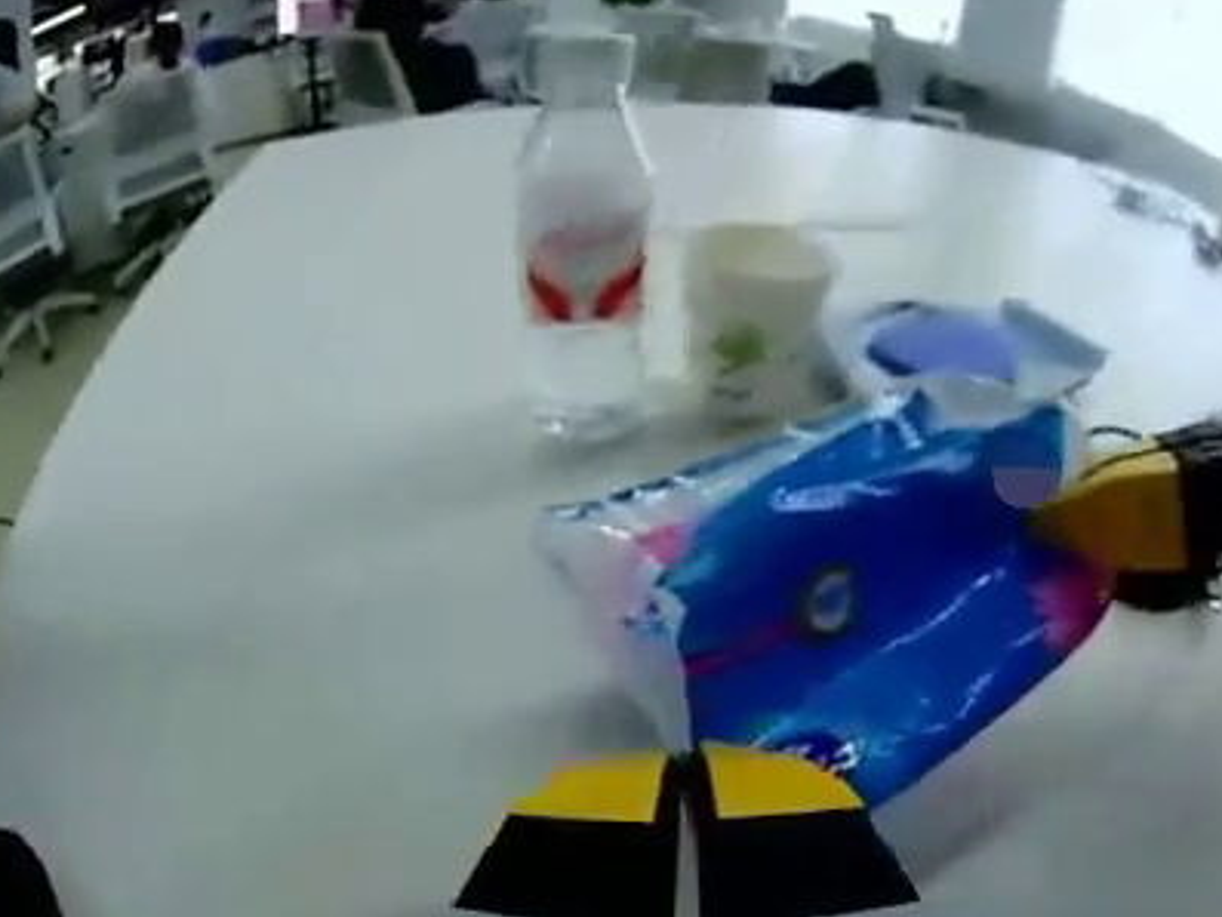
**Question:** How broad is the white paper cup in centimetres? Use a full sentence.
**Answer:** In reality, the white paper cup is 6 cm wide.

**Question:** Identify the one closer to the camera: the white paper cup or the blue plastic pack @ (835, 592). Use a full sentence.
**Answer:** In the depth comparison of the white paper cup and the blue plastic pack @ (835, 592), the closer one is the blue plastic pack.

